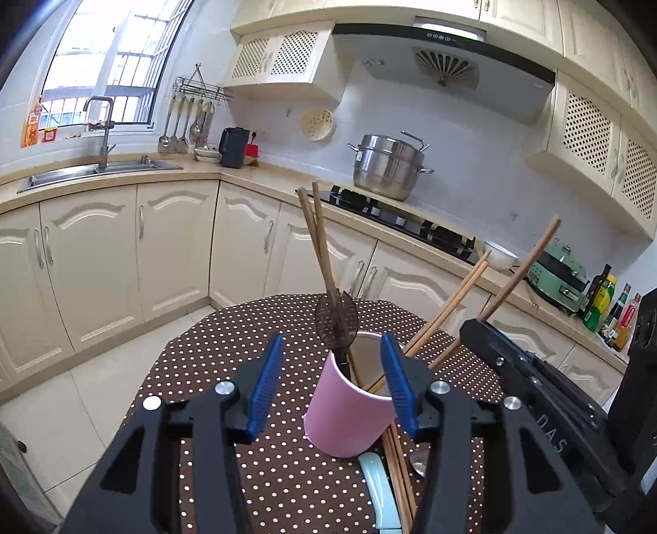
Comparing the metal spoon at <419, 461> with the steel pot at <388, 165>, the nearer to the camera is the metal spoon.
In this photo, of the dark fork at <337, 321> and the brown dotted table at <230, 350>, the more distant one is the brown dotted table.
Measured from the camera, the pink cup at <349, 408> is 17 cm away.
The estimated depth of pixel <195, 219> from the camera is 106 cm.
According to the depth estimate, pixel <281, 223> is 97 cm from the camera.
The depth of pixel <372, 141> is 91 cm.
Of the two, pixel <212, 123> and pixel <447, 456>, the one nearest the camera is pixel <447, 456>.
